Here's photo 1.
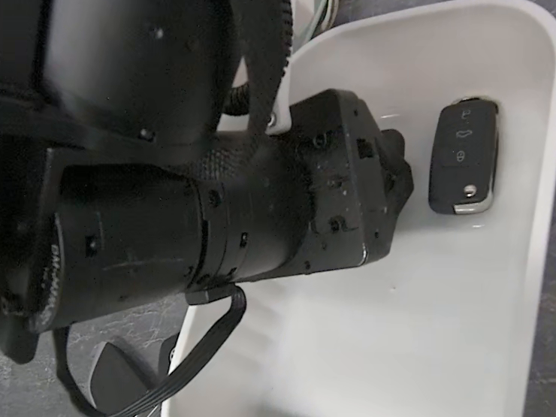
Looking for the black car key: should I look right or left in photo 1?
right
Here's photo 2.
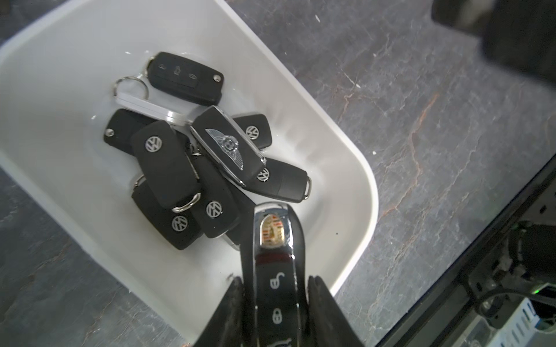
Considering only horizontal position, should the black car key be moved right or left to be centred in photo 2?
right
